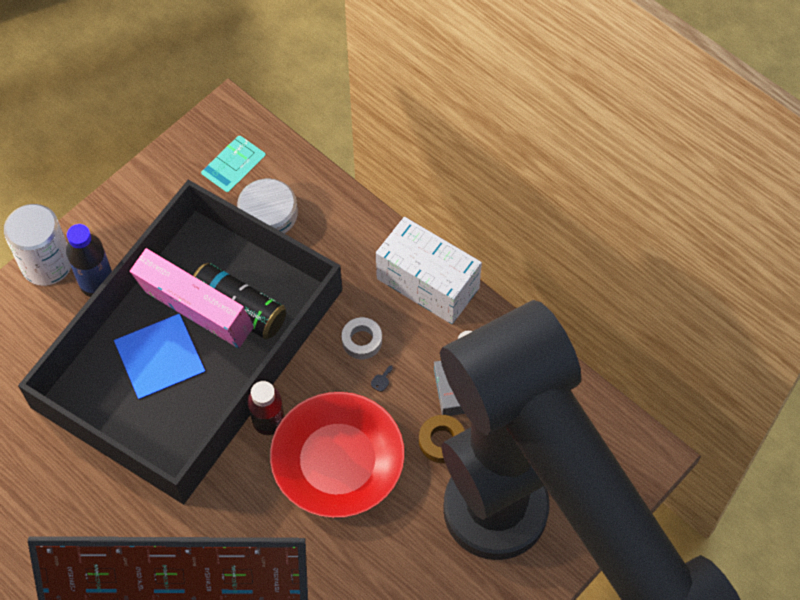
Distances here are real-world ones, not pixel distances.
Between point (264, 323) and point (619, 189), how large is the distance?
0.579 meters

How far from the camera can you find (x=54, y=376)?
80.95 inches

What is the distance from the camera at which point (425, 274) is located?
6.756ft

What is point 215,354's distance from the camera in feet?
6.850

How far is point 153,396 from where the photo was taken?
2.059m

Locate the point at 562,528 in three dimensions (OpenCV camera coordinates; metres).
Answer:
(0.213, 0.300, 1.973)

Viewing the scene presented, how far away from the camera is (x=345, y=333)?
2.084m

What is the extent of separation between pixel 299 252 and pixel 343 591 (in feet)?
1.558

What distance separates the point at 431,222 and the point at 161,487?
1.002 meters

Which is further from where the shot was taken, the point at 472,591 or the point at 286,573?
the point at 472,591

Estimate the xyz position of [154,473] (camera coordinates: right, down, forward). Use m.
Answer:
(-0.317, 0.224, 1.940)

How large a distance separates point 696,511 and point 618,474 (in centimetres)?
131.5

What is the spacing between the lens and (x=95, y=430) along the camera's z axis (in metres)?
1.959

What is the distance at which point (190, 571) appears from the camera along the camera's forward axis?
5.901ft

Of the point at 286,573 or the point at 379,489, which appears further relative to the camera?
the point at 379,489

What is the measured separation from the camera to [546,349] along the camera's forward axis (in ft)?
5.142

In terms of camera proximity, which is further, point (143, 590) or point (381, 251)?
point (381, 251)
